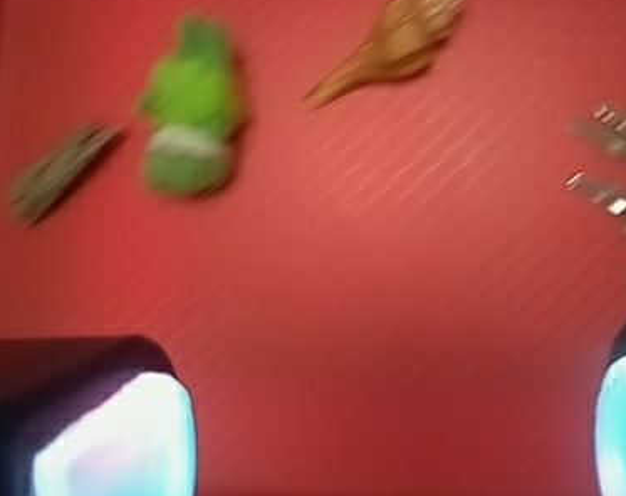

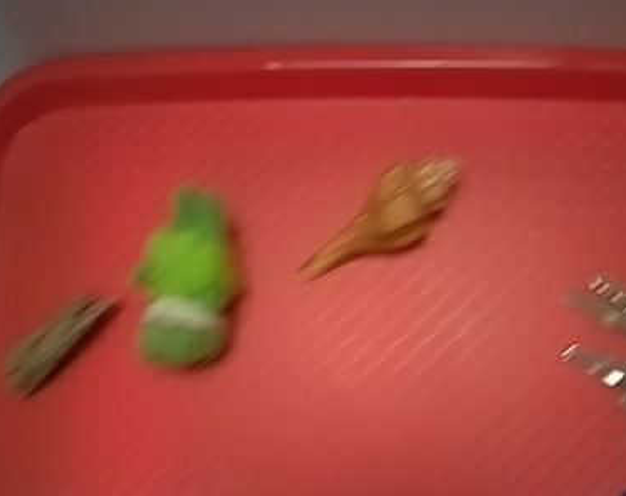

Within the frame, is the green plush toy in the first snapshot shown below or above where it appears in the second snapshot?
Above.
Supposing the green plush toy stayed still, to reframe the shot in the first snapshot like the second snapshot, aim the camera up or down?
Up.
